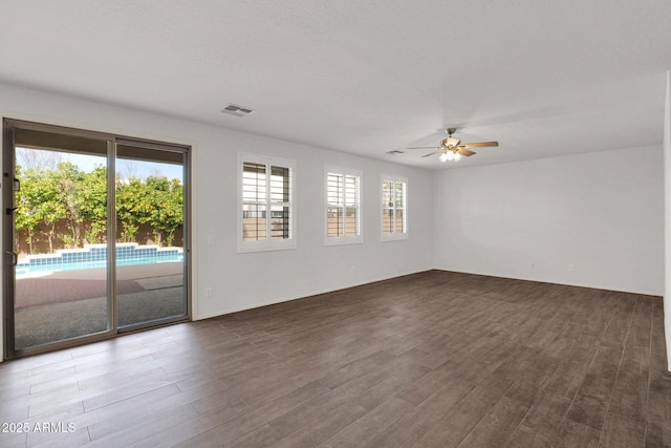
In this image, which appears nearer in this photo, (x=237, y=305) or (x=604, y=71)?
(x=604, y=71)

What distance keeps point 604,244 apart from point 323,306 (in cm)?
547

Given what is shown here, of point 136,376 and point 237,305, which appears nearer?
point 136,376

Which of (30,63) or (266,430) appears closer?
(266,430)

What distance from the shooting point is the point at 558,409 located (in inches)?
87.7

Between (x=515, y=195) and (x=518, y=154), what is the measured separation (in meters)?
1.17

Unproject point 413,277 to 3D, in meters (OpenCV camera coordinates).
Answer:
(1.81, 1.24, 7.28)

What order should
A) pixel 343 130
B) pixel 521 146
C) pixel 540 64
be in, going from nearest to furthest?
1. pixel 540 64
2. pixel 343 130
3. pixel 521 146

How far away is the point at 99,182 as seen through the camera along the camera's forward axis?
366cm

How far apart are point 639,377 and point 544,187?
15.8ft

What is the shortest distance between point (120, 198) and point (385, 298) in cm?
563

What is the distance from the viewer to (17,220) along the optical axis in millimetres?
3211

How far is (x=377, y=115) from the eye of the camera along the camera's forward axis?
3.93m

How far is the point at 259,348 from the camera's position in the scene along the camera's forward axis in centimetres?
328

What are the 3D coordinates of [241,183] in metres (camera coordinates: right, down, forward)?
(-1.39, -0.61, 4.66)

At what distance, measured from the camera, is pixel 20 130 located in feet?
10.4

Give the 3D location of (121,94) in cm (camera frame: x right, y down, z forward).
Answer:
(-223, -134, 327)

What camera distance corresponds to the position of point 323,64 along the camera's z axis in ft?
8.57

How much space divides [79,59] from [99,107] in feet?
3.69

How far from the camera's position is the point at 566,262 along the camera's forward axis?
641 cm

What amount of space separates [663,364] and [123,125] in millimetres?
6075

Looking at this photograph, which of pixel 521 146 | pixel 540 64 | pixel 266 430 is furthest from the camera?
pixel 521 146

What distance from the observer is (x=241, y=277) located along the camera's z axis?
4676 millimetres
